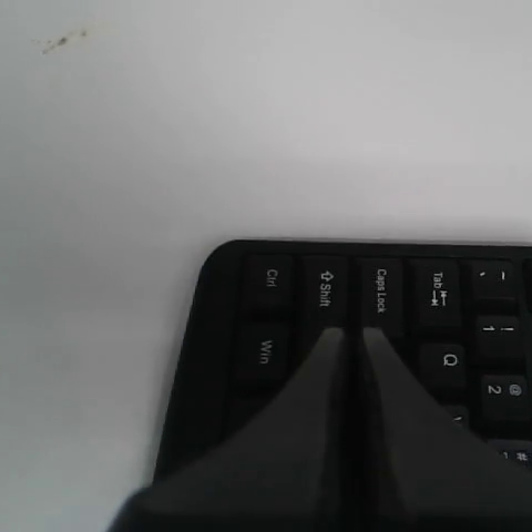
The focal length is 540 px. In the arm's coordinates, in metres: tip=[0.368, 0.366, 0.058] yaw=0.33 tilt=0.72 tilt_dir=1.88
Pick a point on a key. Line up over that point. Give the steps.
Key: at (381, 274)
Where the gripper would land: (339, 414)
Error right in the picture ≈ 0.012 m
Error up in the picture ≈ 0.044 m
Picture right, in the arm's axes = (cos(yaw), sin(yaw)) = (cos(0.33), sin(0.33)) = (0.946, 0.324)
Picture up, in the arm's axes = (-sin(yaw), cos(yaw)) = (-0.324, 0.946)
Move = error right × picture right + error up × picture up = 0.012 × (0.946, 0.324) + 0.044 × (-0.324, 0.946) = (-0.003, 0.046) m
Target = tip + move = (0.368, 0.366) + (-0.003, 0.046) = (0.365, 0.412) m
Length of the move = √((-0.003)² + 0.046²) = 0.046 m
Lined up before the move (within 0.02 m)? 0.046 ≥ 0.02, so no
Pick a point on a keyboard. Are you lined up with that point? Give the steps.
Keyboard: at (499, 327)
Where the gripper would land: (339, 414)
Error right in the picture ≈ 0.050 m
Error up in the picture ≈ 0.026 m
Picture right, in the arm's axes = (cos(yaw), sin(yaw)) = (cos(0.33), sin(0.33)) = (0.946, 0.324)
Picture up, in the arm's axes = (-sin(yaw), cos(yaw)) = (-0.324, 0.946)
Move = error right × picture right + error up × picture up = 0.050 × (0.946, 0.324) + 0.026 × (-0.324, 0.946) = (0.039, 0.041) m
Target = tip + move = (0.368, 0.366) + (0.039, 0.041) = (0.407, 0.407) m
Length of the move = √(0.039² + 0.041²) = 0.057 m
Lined up (within 0.02 m)? 0.057 ≥ 0.02, so no
